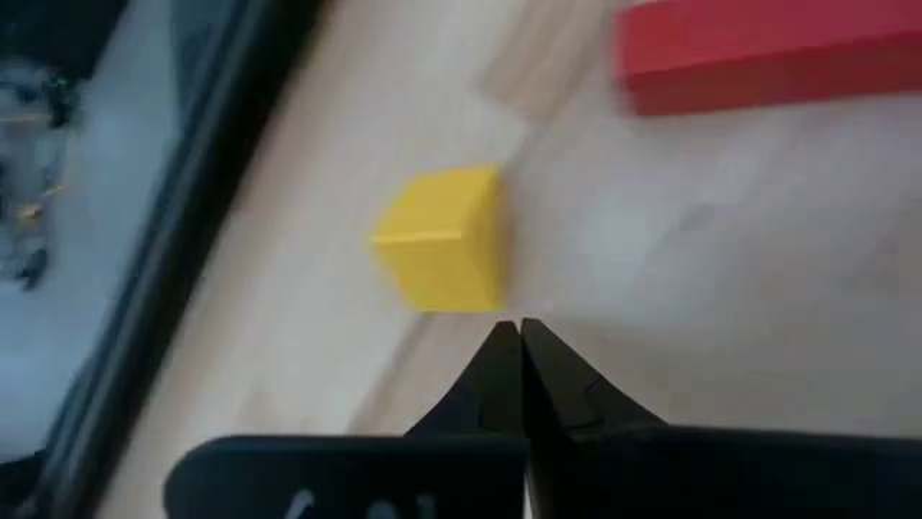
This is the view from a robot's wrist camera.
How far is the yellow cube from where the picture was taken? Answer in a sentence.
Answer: From the viewpoint of this photo, the yellow cube is 121 mm away.
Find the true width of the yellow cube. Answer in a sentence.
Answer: Edge to edge, the yellow cube spans 38 mm.
